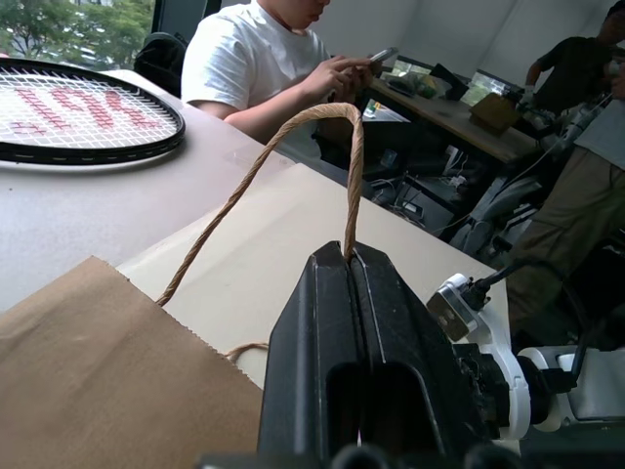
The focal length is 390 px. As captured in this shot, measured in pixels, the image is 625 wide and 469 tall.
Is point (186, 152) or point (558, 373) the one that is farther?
point (186, 152)

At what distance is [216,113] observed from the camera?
74.4 centimetres

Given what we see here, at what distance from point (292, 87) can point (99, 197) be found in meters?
0.551

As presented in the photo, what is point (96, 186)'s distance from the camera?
0.383 meters

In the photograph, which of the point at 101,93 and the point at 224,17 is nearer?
the point at 101,93

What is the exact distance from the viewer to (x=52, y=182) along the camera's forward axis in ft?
1.178

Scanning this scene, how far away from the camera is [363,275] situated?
77mm

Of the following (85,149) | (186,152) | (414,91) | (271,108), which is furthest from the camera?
(414,91)

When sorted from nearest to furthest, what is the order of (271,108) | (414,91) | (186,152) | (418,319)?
1. (418,319)
2. (186,152)
3. (271,108)
4. (414,91)

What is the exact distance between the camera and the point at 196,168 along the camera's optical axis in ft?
1.608

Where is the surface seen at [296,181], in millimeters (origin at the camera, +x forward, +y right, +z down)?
(578, -24, -82)

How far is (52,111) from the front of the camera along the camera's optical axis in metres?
0.437

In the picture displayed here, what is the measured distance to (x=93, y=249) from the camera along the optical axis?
1.041 feet

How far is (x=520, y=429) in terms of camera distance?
259mm

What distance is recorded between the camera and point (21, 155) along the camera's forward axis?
0.347m

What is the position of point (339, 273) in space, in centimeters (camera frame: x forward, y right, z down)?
(7.7, 0.5, 0.7)

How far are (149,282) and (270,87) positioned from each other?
654mm

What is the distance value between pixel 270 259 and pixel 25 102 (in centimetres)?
32.9

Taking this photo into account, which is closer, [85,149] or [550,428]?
[550,428]

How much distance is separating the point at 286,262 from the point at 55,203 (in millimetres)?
220

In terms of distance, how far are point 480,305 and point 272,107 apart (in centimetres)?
62.2

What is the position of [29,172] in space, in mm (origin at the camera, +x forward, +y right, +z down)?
(357, -264, -59)
